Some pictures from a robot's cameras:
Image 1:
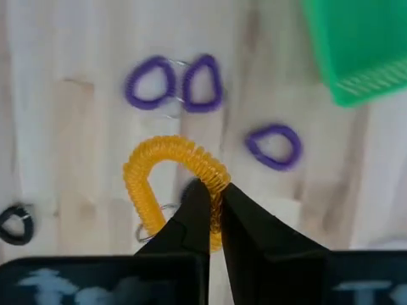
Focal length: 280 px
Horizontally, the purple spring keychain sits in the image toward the right.
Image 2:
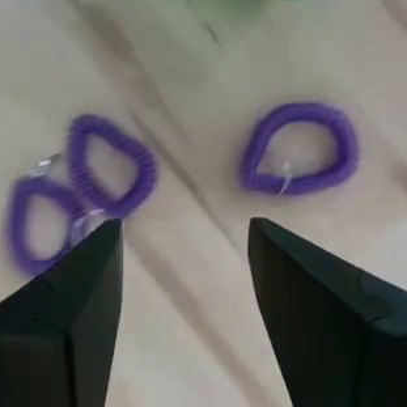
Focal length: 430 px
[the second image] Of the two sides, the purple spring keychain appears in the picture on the right.
